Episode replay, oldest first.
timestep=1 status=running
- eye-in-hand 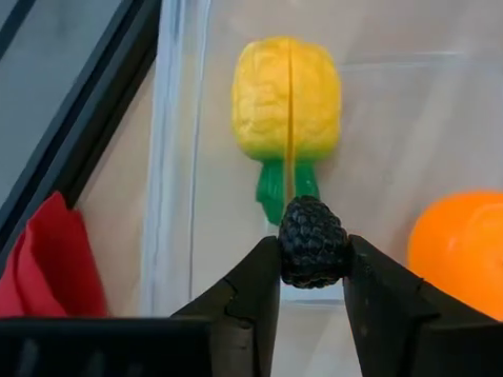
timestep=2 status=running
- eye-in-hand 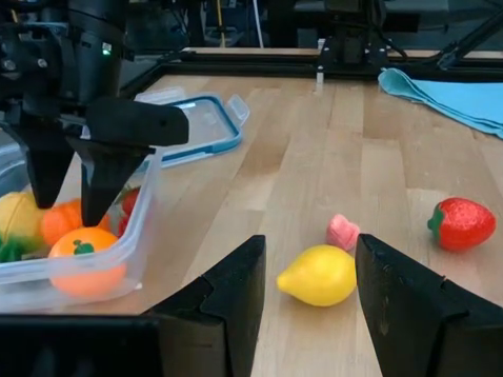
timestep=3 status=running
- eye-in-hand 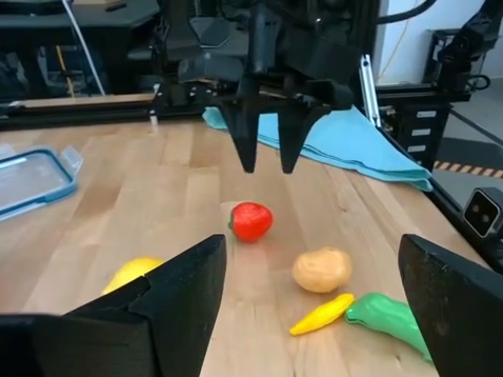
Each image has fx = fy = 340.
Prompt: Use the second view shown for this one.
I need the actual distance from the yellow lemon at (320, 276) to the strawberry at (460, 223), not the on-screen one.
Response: about 124mm

